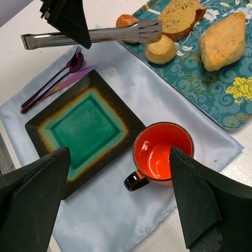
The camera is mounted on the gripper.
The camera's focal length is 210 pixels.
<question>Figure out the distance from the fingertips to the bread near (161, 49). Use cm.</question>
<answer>33.3 cm</answer>
